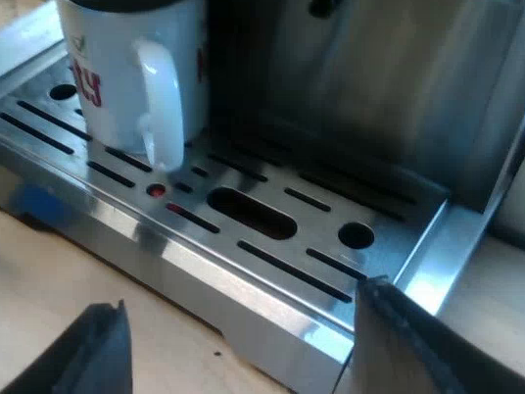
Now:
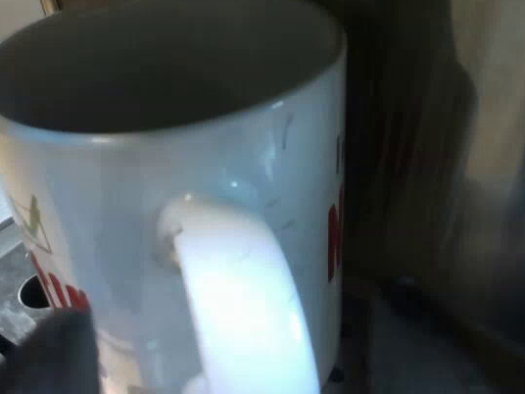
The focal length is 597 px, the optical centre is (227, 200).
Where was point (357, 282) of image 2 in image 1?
[220, 93]
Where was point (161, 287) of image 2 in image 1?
[129, 73]
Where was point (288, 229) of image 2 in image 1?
[178, 54]
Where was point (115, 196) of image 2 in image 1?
[115, 35]
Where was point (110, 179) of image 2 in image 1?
[113, 29]
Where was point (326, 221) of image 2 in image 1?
[196, 53]
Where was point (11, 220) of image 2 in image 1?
[33, 57]
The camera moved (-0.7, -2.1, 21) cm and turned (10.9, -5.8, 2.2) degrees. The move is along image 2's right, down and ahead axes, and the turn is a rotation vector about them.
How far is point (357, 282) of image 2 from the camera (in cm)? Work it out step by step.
Match in image 1: (220, 93)
Lens distortion: small
Without the rotation = (220, 93) rotated by (-10.9, 5.8, -2.2) degrees = (278, 207)
Parallax in x = 278 - 357 = -79 px
Pixels from centre = 278 - 227 = 51 px
Depth = (focal length * move right - pixels from centre * move ahead) / parallax = (597 * (-0.7) - 51 * 21) / (-79) = (-417.9 - 1071) / (-79) = -1488.9 / (-79) = 18.8 cm
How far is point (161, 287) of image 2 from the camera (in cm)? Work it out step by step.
Match in image 1: (129, 73)
Lens distortion: small
Without the rotation = (129, 73) rotated by (-10.9, 5.8, -2.2) degrees = (189, 192)
Parallax in y = 192 - 287 = -95 px
Pixels from centre = 192 - 200 = -8 px
Depth = (focal length * move down - pixels from centre * move ahead) / parallax = (597 * (-2.1) - (-8) * 21) / (-95) = (-1253.7 - (-168)) / (-95) = -1085.7 / (-95) = 11.4 cm
